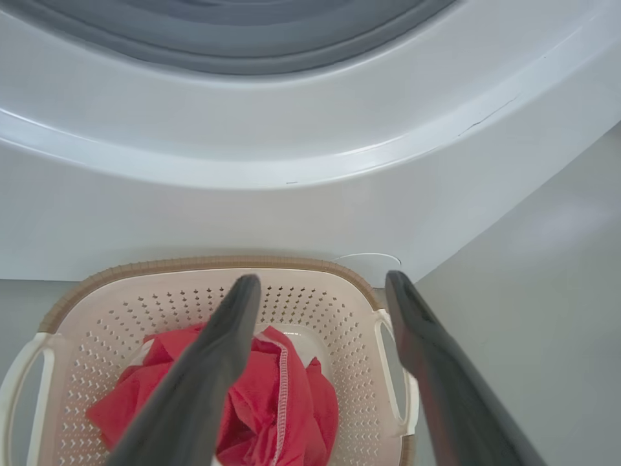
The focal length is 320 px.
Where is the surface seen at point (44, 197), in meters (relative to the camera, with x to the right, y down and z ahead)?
(-0.204, -0.028, 0.249)

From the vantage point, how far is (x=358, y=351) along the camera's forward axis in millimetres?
306

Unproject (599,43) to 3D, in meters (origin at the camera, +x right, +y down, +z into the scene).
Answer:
(0.160, -0.105, 0.155)

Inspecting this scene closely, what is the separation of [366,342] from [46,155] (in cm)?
28.9

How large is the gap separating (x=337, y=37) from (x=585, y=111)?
0.576 feet

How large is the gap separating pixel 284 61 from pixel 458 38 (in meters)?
0.10

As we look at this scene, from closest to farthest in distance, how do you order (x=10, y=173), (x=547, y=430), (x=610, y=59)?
(x=610, y=59) < (x=10, y=173) < (x=547, y=430)

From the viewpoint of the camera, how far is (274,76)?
0.626 ft

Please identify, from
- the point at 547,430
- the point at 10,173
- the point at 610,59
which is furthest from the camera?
the point at 547,430

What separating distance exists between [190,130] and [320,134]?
91 millimetres

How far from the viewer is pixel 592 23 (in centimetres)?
15.1

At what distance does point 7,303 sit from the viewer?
1.215 ft

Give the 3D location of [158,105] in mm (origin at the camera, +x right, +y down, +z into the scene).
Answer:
(-97, -81, 205)

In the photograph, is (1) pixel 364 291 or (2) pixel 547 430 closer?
(1) pixel 364 291

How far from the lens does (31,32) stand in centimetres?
16.0

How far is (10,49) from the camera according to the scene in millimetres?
166

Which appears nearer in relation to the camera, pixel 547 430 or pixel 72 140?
pixel 72 140

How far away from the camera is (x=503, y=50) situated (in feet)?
0.57

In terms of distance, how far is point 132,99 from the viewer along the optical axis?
0.20 m

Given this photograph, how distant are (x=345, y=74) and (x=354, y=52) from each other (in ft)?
0.05

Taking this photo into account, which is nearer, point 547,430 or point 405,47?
point 405,47

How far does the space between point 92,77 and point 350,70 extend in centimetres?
15.1

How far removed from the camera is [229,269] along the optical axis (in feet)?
1.06
